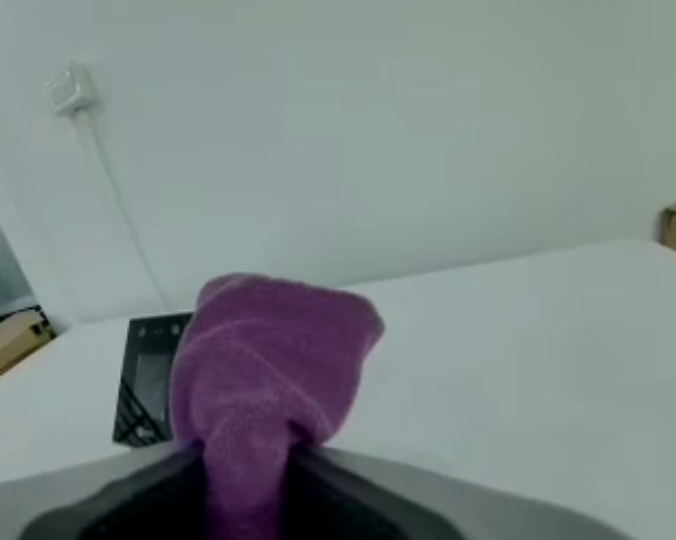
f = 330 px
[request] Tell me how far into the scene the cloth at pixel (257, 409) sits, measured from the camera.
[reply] 9.2 cm.
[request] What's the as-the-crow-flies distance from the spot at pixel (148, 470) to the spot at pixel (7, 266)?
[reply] 165.2 cm.
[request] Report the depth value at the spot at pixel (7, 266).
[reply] 98.7 cm.
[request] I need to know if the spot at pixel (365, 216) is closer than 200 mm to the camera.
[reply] No.
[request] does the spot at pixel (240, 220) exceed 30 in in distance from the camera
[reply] No.
